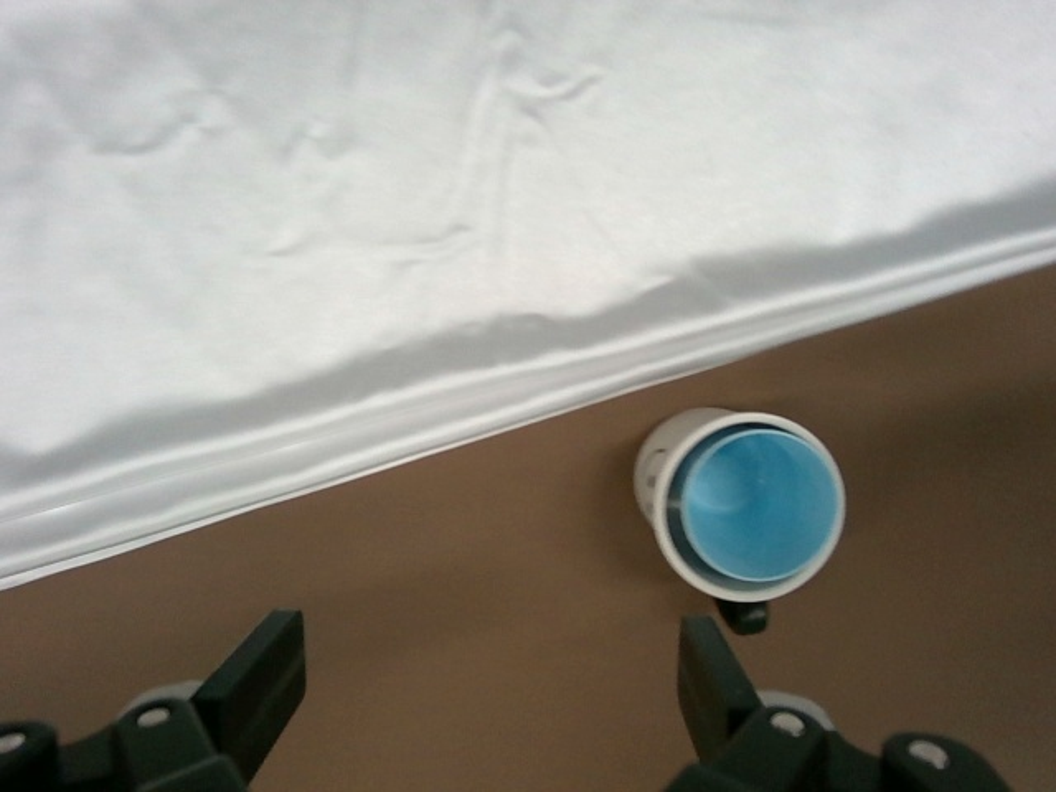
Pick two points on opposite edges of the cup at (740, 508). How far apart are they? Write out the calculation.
Actual span ~ 9.1 cm
Edge pixels: (740, 413), (740, 601)
Apparent span = 601 - 413 = 188 px
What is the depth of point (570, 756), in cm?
41.2
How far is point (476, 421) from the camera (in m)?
0.386
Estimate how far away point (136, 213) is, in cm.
38.2
